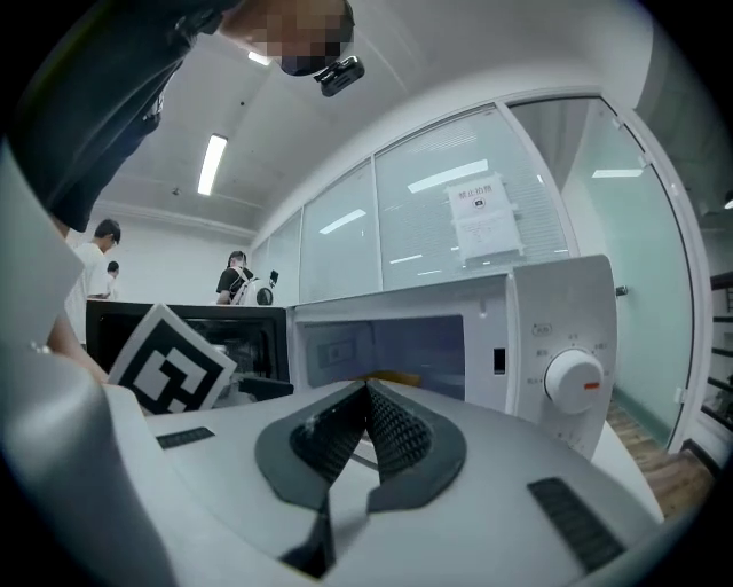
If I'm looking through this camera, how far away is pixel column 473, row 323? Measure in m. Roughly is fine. It's roughly 0.14 metres from the lens.
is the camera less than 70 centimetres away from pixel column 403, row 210 nope
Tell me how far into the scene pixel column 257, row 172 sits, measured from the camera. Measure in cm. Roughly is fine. About 229 centimetres.
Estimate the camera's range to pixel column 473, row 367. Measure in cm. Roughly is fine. 14 centimetres.
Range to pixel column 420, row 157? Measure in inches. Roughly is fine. Approximately 41 inches.
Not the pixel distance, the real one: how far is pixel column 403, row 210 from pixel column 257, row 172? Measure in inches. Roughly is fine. approx 112 inches
